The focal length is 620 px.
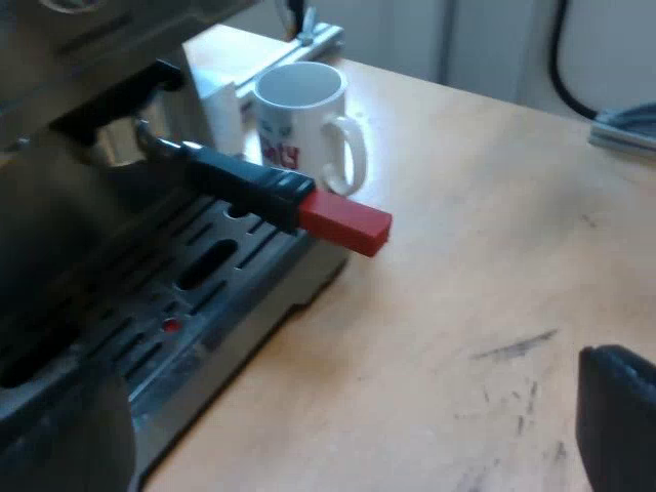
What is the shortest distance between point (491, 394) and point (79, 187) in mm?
307

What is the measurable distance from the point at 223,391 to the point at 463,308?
0.188 meters

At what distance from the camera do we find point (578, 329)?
0.455 meters

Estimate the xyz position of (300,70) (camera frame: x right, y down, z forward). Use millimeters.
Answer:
(-32, -175, 570)

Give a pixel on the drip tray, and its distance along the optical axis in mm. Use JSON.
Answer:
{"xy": [195, 277], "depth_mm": 432}

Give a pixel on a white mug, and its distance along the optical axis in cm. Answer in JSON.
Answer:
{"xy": [302, 123], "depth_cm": 52.0}

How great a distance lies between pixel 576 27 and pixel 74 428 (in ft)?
4.722

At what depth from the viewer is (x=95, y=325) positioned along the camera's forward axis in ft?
1.300

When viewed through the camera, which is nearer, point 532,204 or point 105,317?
point 105,317

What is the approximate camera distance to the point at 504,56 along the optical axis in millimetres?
1390

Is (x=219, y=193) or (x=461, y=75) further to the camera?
(x=461, y=75)

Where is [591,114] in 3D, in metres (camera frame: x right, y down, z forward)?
(0.578, -0.334, 1.417)

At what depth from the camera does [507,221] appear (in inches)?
21.39

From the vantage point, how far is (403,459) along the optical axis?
385 millimetres

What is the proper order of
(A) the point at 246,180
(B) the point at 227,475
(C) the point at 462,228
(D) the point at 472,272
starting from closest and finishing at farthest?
(A) the point at 246,180 < (B) the point at 227,475 < (D) the point at 472,272 < (C) the point at 462,228

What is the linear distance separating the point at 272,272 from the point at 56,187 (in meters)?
0.147

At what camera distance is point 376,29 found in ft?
4.738

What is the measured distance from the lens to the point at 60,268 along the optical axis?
425 mm

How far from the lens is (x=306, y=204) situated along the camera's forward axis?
0.320 meters
